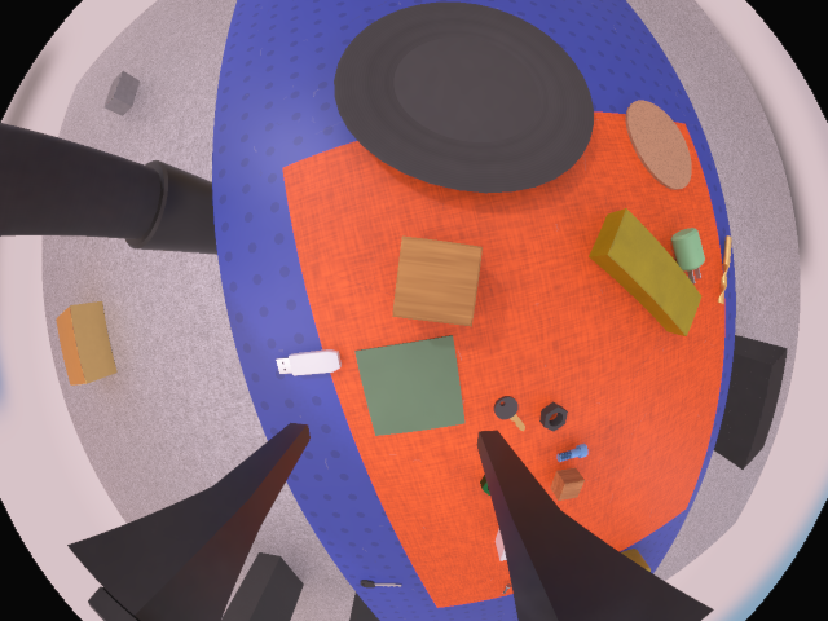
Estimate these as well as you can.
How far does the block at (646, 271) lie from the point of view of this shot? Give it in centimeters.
15.7

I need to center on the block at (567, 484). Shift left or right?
right

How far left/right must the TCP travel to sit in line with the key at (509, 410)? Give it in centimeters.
right: 7.8

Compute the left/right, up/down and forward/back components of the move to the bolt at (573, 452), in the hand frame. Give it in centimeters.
right: 14.3 / down: 8.7 / forward: 9.0

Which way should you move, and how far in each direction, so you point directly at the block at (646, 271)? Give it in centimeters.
right: 17.7 / up: 6.7

